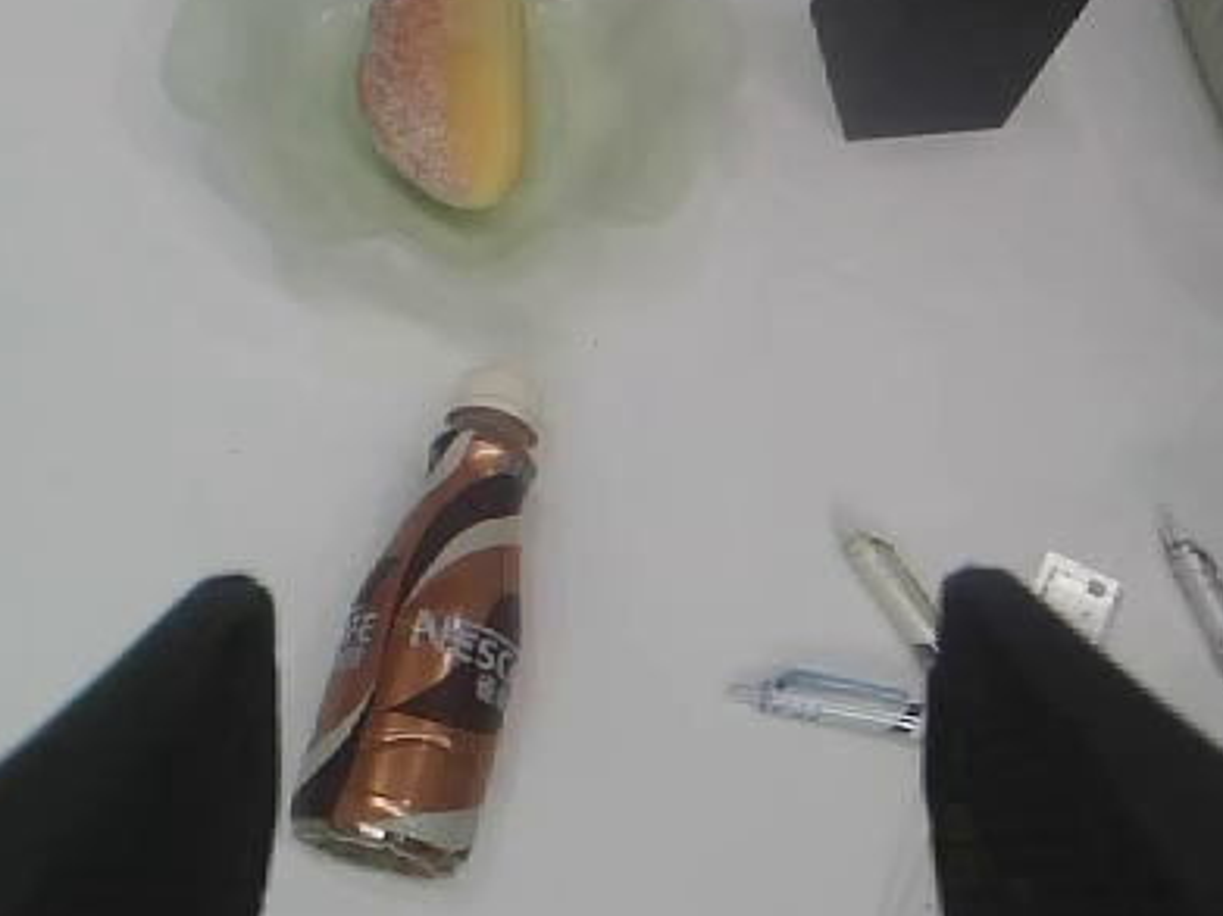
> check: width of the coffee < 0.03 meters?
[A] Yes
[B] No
B
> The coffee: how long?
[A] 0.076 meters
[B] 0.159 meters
B
